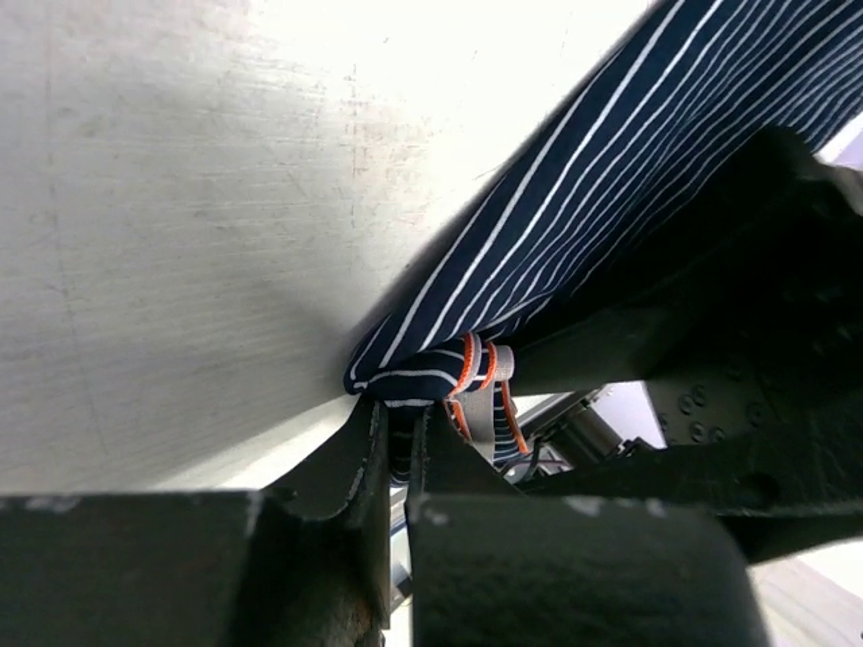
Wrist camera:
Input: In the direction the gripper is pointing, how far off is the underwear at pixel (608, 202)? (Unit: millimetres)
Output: 33
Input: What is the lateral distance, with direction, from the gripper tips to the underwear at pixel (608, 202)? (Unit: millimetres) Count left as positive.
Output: -52
